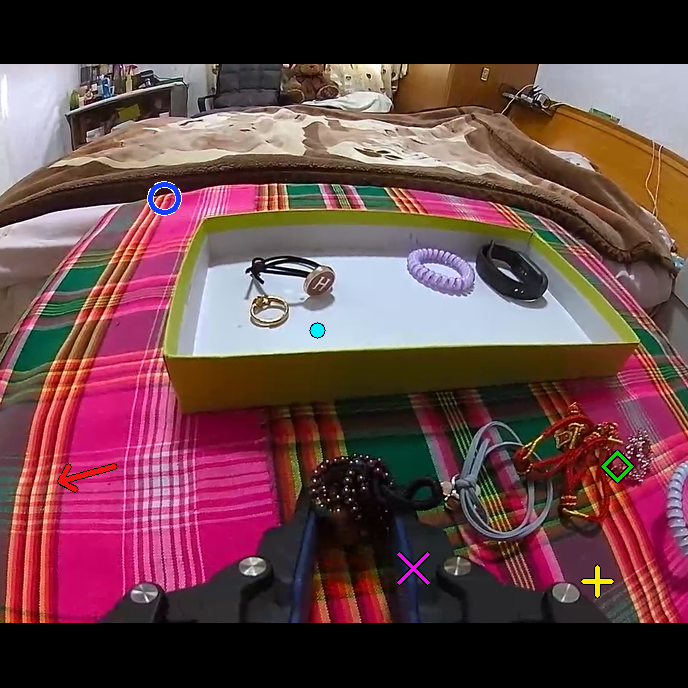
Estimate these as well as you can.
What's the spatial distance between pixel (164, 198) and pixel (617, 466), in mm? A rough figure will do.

459 millimetres

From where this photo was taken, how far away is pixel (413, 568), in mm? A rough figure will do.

72 millimetres

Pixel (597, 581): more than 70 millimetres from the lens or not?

yes

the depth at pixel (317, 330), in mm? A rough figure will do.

197 millimetres

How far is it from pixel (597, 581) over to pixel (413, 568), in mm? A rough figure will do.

111 millimetres

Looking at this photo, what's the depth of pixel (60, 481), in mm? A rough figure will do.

114 millimetres

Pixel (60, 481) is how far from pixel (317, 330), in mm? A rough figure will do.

152 millimetres

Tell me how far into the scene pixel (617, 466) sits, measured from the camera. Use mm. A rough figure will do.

146 millimetres

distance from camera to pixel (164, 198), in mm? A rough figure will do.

346 millimetres

